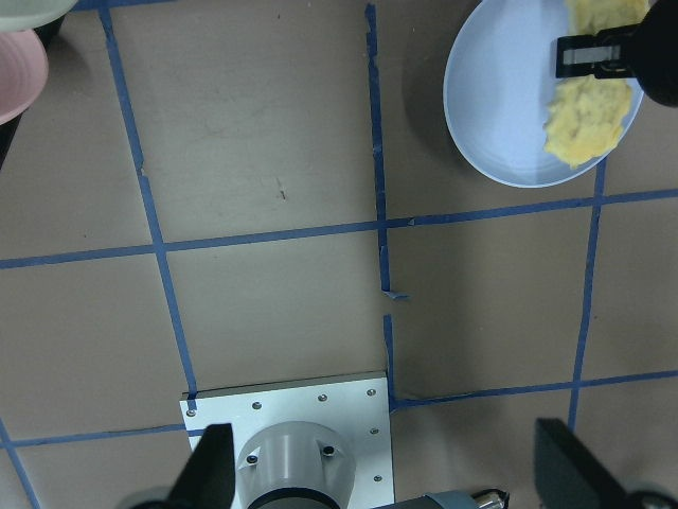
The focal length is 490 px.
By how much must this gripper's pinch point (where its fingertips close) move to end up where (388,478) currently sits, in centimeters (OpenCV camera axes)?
(5.0, 24.3, 50.3)

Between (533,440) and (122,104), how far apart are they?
646 mm

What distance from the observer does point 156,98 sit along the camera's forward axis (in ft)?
1.549

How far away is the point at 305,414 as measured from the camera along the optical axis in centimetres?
61.3

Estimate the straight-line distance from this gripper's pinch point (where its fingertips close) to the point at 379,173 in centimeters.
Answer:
38.4

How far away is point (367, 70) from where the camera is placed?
0.476m

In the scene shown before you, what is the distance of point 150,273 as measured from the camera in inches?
21.25

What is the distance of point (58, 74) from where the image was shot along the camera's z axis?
1.504 ft

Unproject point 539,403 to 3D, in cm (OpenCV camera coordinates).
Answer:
(26.0, 19.3, 64.5)

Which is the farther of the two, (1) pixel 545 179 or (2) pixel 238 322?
(2) pixel 238 322

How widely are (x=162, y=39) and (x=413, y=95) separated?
0.243 metres

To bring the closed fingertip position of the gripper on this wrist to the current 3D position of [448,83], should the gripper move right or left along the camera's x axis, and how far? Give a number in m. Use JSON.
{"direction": "right", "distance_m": 0.089}

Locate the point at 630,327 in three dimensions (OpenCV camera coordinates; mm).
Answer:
(359, 88, 609)

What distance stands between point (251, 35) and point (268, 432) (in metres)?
0.449

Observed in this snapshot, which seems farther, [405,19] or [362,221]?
[362,221]

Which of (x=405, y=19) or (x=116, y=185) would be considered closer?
(x=405, y=19)

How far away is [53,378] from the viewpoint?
58.0 centimetres

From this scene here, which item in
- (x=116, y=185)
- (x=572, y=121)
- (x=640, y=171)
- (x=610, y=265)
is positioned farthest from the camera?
(x=610, y=265)

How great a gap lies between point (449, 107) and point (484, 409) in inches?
15.40

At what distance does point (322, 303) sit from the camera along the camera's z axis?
0.568 metres

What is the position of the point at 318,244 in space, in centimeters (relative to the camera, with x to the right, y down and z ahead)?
(-2.6, -1.3, 54.1)

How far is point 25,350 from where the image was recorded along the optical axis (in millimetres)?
565

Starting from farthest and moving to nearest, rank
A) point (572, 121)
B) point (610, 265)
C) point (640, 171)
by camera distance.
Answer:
1. point (610, 265)
2. point (640, 171)
3. point (572, 121)

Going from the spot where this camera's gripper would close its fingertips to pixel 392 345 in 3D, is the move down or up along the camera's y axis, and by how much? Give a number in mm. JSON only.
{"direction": "down", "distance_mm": 50}

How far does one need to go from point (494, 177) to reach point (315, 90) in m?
0.199

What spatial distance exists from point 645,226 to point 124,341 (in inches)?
24.12

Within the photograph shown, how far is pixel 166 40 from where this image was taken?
1.489ft
